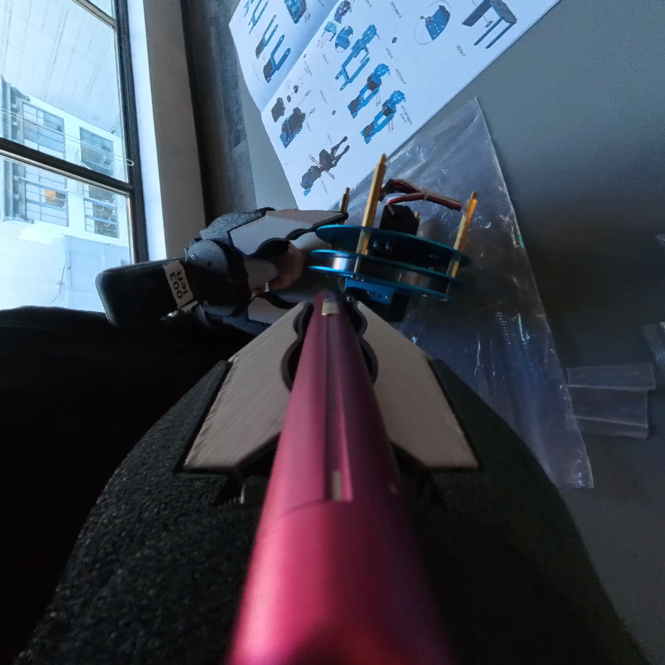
Q: What's the extra depth of pixel 87,52 beyond pixel 237,431?
1) 2.892 m
2) 0.984 m
3) 0.574 m
4) 1.687 m
A: 4
Q: Tell me the distance from the camera to pixel 610,346.
1) 0.274 m
2) 0.189 m
3) 0.398 m
A: 2
Q: Can you tell how far pixel 129,16 is from the camera?
1) 1.910 m
2) 3.346 m
3) 5.860 m
A: 1
Q: What's the distance between pixel 610,346 and pixel 426,376?
1) 0.397 m
2) 0.090 m
3) 0.043 m
4) 0.189 m
A: 4
Q: Can you tell how far pixel 426,376 is from the camera?
1) 0.290 m
2) 0.048 m
3) 0.159 m
4) 0.087 m
A: 4
Q: How far away does pixel 194,264 sit from the point where this was shot?
1) 0.431 m
2) 0.262 m
3) 0.097 m
4) 0.159 m
A: 2
Q: i need the depth for pixel 72,416
1) 0.540 m
2) 0.127 m
3) 0.062 m
4) 0.262 m
A: 4
Q: Kindly provide the distance between pixel 194,264 and pixel 87,52.
1) 1.739 m
2) 2.670 m
3) 0.737 m
4) 1.132 m
A: 2
